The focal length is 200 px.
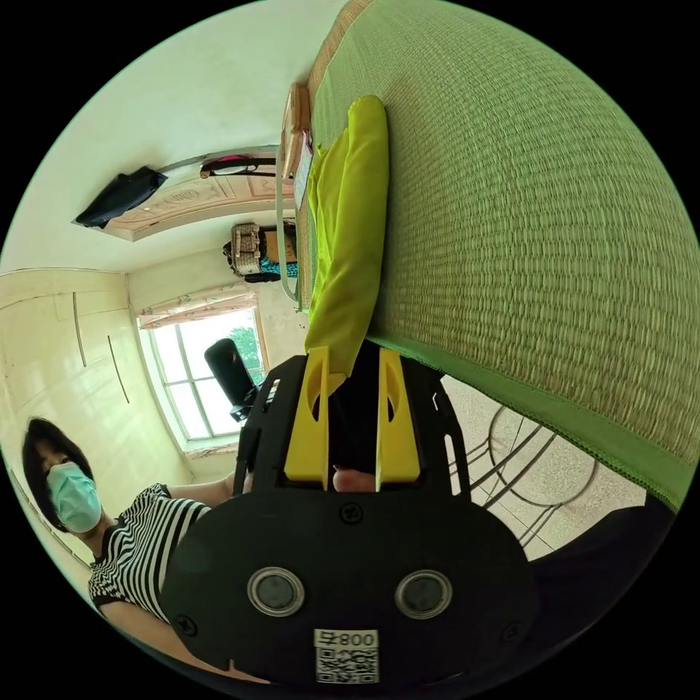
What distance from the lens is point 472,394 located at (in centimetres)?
111.9

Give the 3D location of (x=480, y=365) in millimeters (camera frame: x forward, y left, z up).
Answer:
(165, -115, -9)

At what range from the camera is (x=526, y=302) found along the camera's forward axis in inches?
4.55

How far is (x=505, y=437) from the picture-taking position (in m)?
0.87

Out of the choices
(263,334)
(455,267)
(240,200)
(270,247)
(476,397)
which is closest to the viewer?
(455,267)

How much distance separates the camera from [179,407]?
351.6 cm

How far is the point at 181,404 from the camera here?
350.6cm

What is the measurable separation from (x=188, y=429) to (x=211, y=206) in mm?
4617

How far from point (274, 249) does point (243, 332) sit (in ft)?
5.81

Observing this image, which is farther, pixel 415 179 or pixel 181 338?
pixel 181 338

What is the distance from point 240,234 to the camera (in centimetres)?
218.8

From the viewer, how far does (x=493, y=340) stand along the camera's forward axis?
150 mm

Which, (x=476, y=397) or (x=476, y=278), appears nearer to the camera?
(x=476, y=278)

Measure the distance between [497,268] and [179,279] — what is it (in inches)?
167.49

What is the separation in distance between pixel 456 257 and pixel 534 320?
0.324ft

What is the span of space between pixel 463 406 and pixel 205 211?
10.587ft

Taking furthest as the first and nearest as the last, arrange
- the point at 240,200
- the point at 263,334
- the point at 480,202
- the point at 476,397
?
the point at 263,334 > the point at 240,200 > the point at 476,397 > the point at 480,202

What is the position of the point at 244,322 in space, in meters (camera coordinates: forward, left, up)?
(3.477, 2.022, 0.606)

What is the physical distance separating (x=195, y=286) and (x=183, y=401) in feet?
8.15

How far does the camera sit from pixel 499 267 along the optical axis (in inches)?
5.20

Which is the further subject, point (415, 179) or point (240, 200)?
point (240, 200)

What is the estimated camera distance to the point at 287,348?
12.509ft

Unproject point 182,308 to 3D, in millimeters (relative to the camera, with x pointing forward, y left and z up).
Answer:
(2811, 3003, 830)
